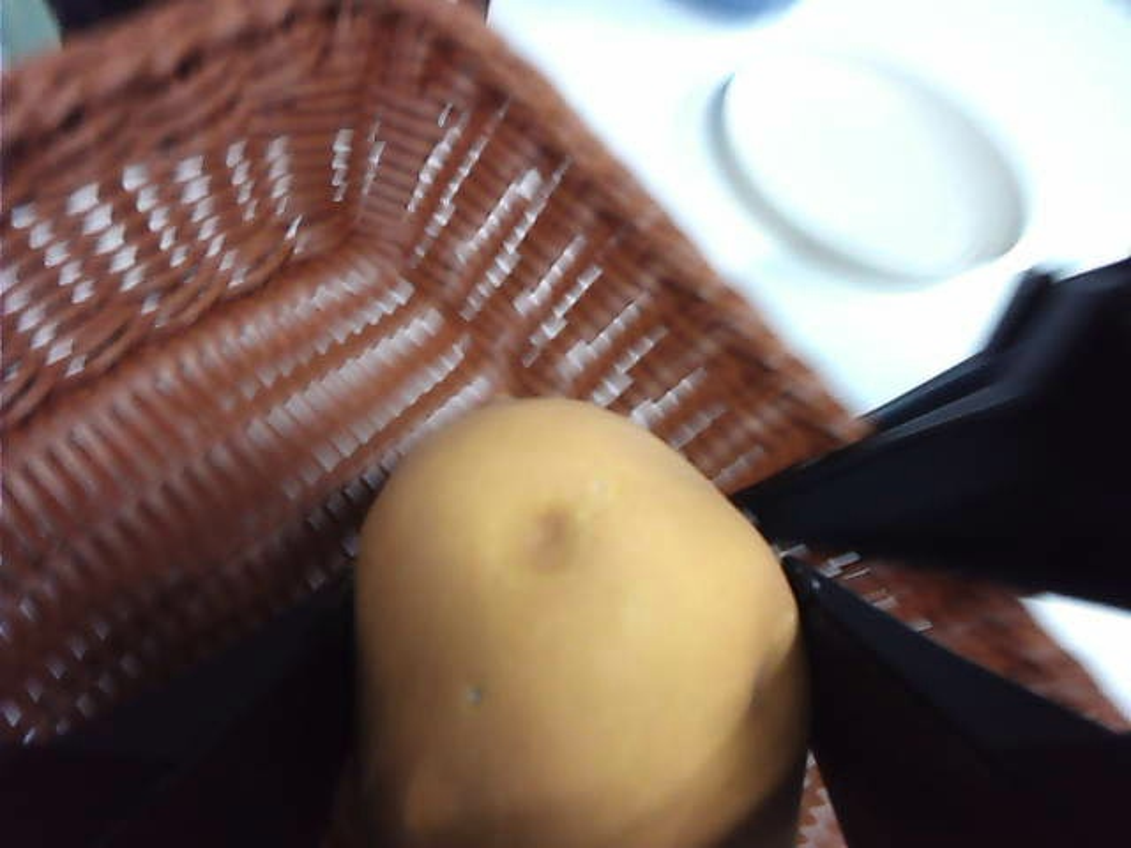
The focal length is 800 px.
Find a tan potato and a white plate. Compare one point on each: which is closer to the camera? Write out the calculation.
Tan potato: at (584, 670), depth ~ 8.4 cm
White plate: at (799, 136), depth ~ 51.9 cm
Compare the depths: 8.4 < 51.9
Closer to the camera: tan potato
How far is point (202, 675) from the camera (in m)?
0.092
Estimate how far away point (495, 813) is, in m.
0.082
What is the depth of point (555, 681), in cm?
8.3
